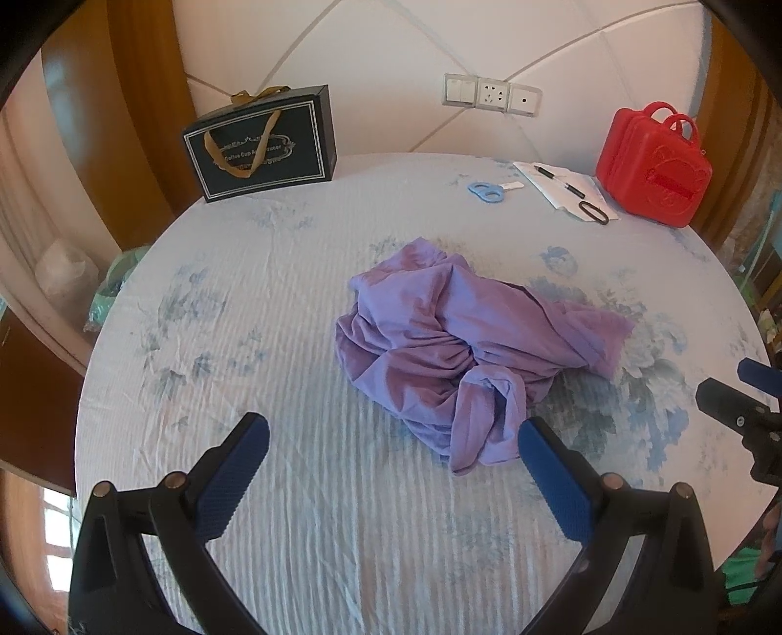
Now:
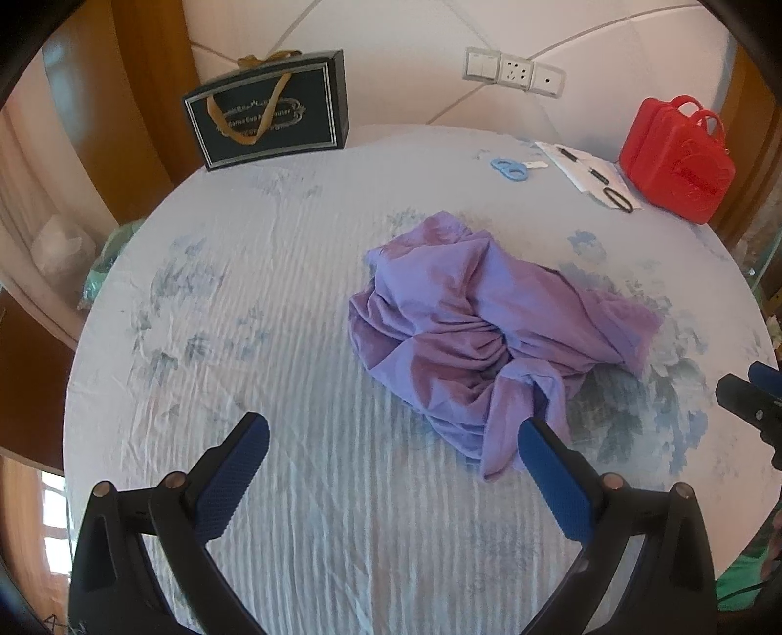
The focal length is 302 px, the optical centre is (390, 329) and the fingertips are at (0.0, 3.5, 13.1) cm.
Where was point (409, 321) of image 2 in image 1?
[386, 338]
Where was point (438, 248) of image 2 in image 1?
[411, 273]
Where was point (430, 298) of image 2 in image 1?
[402, 317]
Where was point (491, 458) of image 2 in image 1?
[458, 454]
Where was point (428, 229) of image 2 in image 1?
[406, 256]
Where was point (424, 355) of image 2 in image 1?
[396, 366]
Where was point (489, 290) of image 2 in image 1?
[454, 308]
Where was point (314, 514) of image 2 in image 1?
[307, 508]
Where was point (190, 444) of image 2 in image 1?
[198, 451]
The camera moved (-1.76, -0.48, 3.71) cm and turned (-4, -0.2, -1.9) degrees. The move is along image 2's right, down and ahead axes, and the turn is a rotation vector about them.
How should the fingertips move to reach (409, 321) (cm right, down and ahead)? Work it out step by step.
Same point in image 1: (386, 338)
Lens distortion: small
Corrected for the turn = (386, 338) rotated by (4, 0.2, 1.9) degrees = (387, 317)
Parallax in x = 387 − 409 = -22 px
Pixels from centre = 387 − 390 = -3 px
Depth = (focal length × move right − pixels from centre × move ahead) / parallax = (302 × (-1.76) − (-3) × 3.71) / (-22) = (-531.52 − (-11.13)) / (-22) = -520.39 / (-22) = 23.7 cm
Right of the camera = (x − centre x) × depth / focal length = (409 − 390) × 23.7 / 302 = 1.5 cm
Down from the camera = (y − centre y) × depth / focal length = (321 − 329) × 23.7 / 302 = -0.6 cm
From the fingertips = (right, down, depth) − fingertips = (1.5, -0.6, 23.7) − (0.0, 3.5, 13.1) = (1.5, -4.1, 10.6) cm
Between the fingers? no
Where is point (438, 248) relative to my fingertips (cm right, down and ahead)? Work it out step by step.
Same point in image 1: (411, 273)
Lens distortion: too large to triangulate
Estimated depth ≈ 22.8 cm
Right of the camera ≈ 3.8 cm
Down from the camera ≈ -6.3 cm
From the fingertips = (right, down, depth) − fingertips = (3.8, -6.3, 22.8) − (0.0, 3.5, 13.1) = (3.8, -9.8, 9.7) cm
Between the fingers? no
